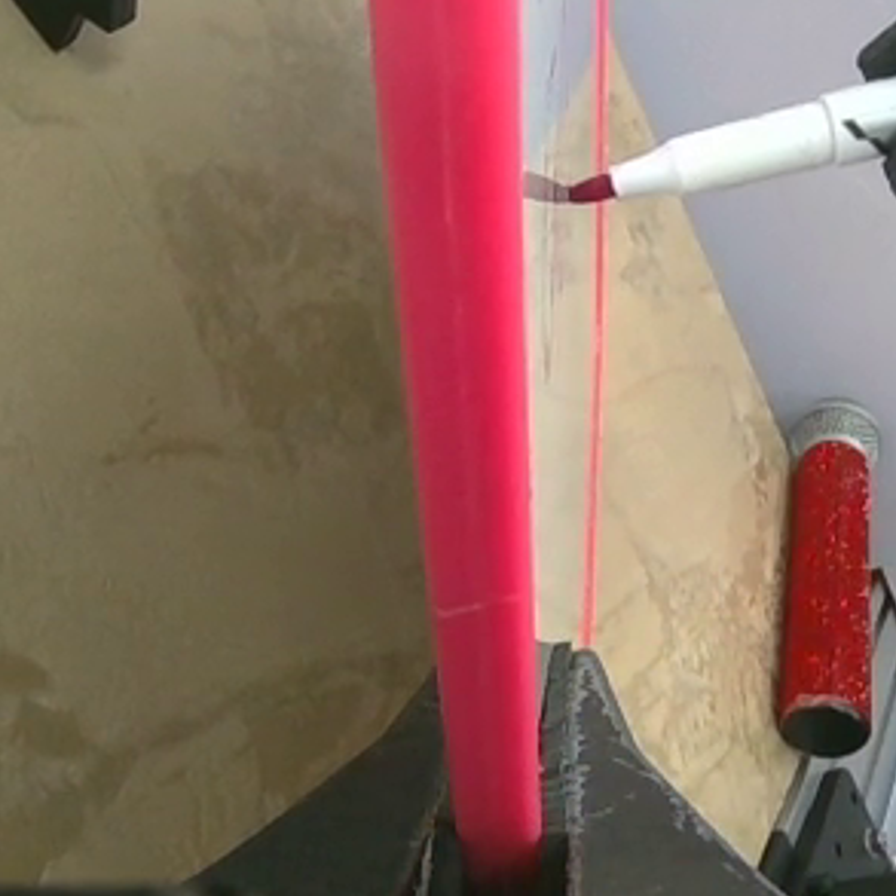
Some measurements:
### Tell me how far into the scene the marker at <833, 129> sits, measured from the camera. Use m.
0.154 m.

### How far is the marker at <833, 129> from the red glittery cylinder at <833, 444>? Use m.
0.500 m.

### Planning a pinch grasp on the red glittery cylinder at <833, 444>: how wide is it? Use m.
0.038 m.

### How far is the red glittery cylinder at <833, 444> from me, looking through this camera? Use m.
0.644 m.

